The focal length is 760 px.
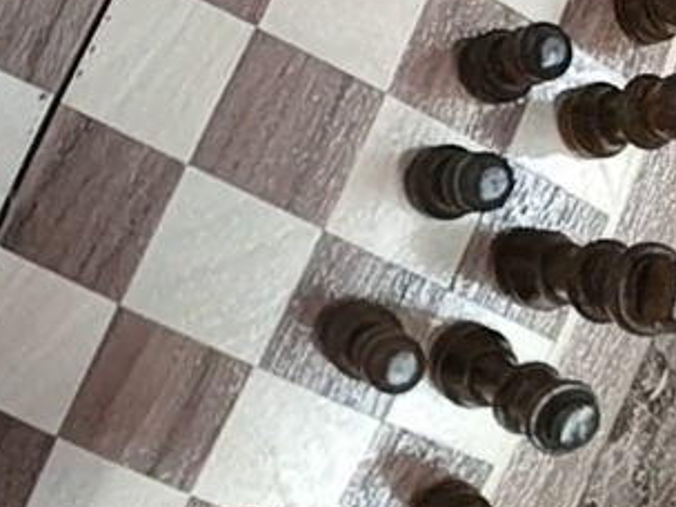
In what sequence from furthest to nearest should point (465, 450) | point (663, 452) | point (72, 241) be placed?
point (663, 452) → point (465, 450) → point (72, 241)

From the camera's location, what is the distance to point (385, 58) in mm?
152

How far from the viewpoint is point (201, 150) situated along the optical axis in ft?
0.48

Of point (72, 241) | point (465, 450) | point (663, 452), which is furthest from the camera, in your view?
point (663, 452)

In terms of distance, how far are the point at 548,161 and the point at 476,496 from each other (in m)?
0.07

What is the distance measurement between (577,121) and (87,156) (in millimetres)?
101

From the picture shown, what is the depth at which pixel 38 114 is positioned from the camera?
13.8cm

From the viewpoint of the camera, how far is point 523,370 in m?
0.13

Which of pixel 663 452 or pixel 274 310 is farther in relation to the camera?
pixel 663 452

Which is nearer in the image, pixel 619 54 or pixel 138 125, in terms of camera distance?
pixel 138 125

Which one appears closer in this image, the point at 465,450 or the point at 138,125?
the point at 138,125

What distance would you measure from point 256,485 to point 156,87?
0.274 feet

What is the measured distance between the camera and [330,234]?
15.3 centimetres

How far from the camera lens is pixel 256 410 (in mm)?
153

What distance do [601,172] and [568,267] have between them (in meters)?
0.04

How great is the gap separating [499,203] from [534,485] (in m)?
0.07

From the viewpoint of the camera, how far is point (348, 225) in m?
0.15

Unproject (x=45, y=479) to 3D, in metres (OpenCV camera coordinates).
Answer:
(-0.058, 0.047, 0.144)

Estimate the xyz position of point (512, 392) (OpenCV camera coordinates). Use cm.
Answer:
(3.0, 2.4, 12.9)

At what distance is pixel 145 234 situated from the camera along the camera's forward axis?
5.69 inches

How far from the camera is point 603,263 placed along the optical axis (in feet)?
0.42

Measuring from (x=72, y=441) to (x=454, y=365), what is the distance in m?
0.08

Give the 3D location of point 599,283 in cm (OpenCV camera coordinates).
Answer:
(4.5, 0.6, 12.8)
